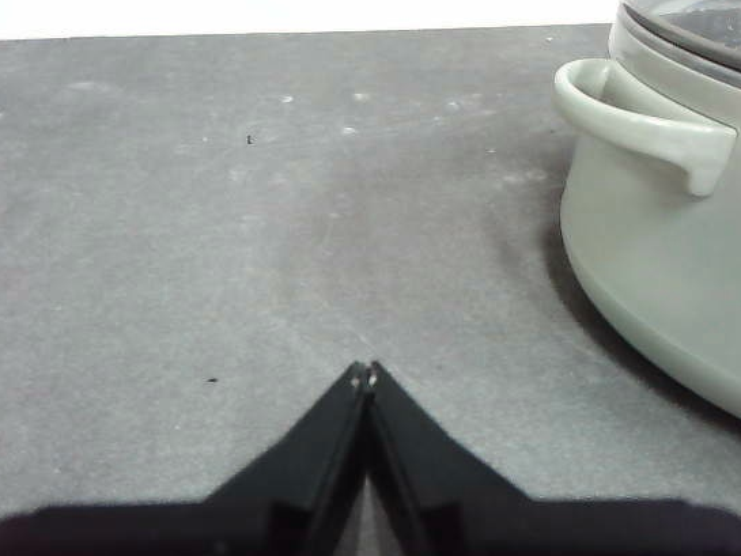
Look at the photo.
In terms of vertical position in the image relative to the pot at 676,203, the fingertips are further down.
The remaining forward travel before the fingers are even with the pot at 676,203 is 9.8 cm.
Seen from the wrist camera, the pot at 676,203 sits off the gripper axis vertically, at 1.3 cm up.
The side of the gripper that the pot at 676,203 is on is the right.
